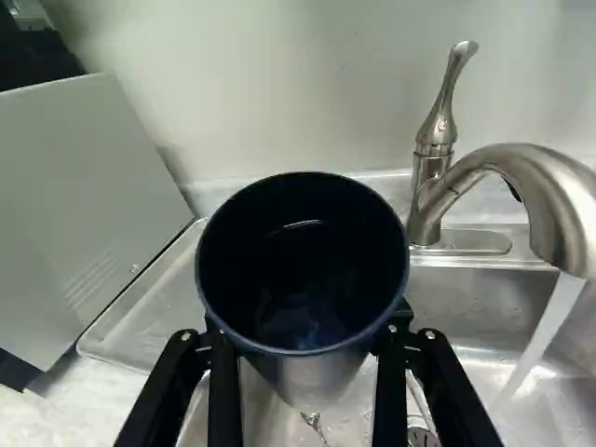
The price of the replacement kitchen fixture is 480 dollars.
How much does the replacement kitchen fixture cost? It costs 480 dollars.
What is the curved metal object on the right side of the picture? It is a sink faucet.
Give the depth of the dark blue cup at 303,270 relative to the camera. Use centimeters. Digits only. 16.2
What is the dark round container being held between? The black gripper fingers
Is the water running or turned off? The water is running.
